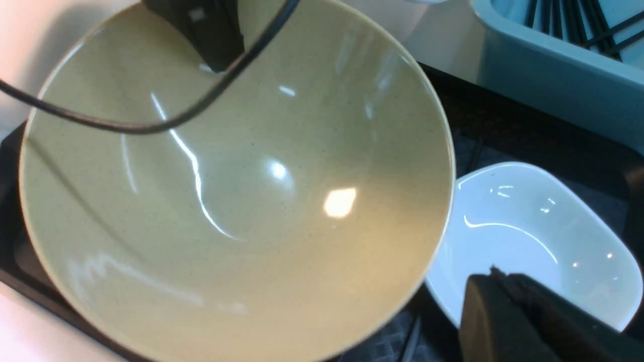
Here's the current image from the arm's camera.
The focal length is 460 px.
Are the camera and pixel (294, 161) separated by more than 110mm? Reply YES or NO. YES
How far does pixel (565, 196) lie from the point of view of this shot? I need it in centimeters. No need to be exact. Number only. 31
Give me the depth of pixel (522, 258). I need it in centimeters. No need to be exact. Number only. 31
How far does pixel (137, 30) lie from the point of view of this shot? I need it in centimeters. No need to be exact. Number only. 22
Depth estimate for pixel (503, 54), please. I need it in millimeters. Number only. 336
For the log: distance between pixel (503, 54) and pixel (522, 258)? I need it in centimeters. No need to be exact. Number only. 15
